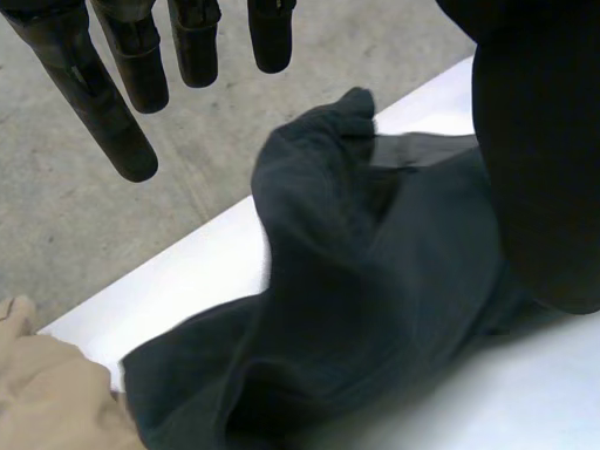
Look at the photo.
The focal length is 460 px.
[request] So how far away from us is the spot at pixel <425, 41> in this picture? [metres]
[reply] 0.927 metres
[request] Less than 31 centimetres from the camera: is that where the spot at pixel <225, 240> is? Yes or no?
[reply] no
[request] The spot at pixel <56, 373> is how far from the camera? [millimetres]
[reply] 383 millimetres
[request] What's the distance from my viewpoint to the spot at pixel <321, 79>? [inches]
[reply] 32.2 inches
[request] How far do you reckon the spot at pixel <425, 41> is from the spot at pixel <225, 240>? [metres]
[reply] 0.601 metres
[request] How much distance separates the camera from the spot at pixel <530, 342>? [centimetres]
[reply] 30.1 centimetres
